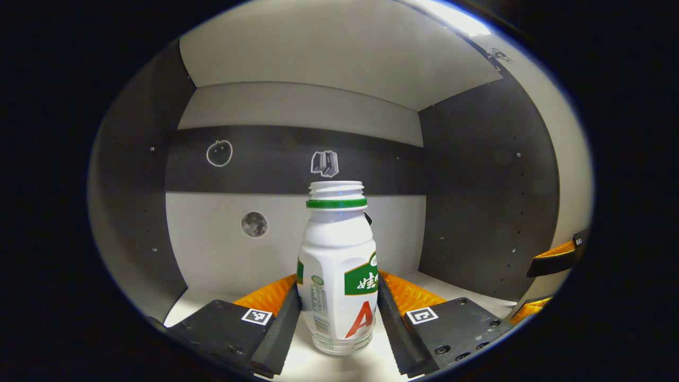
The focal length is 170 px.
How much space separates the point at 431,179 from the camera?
32.0 centimetres

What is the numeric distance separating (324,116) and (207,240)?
297 mm

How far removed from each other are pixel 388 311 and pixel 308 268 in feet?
0.203

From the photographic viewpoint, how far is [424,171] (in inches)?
12.96

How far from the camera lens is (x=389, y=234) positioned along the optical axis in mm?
299

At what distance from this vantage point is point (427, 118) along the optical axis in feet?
1.035

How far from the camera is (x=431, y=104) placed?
0.294 meters

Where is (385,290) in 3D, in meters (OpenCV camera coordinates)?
(0.035, 0.080, 0.103)

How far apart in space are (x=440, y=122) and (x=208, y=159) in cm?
43.6

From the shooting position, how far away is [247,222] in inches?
8.62

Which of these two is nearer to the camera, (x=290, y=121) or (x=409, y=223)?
(x=290, y=121)

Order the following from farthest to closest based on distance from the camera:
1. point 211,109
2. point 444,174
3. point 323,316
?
point 444,174 > point 211,109 > point 323,316

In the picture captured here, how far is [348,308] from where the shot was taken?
0.287 ft

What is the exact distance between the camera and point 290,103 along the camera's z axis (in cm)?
24.1

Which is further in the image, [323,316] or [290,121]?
[290,121]

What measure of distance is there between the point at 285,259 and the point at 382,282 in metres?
0.172

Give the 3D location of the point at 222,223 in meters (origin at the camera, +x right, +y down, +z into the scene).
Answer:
(-0.172, 0.048, 0.204)

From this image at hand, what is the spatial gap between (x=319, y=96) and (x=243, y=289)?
1.326 feet

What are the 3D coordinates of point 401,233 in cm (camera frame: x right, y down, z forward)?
(12.4, 8.6, 31.0)

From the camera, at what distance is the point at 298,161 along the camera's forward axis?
24.4 centimetres

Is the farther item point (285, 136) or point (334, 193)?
point (285, 136)

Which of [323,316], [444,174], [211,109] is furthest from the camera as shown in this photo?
[444,174]

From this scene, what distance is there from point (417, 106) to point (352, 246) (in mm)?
392
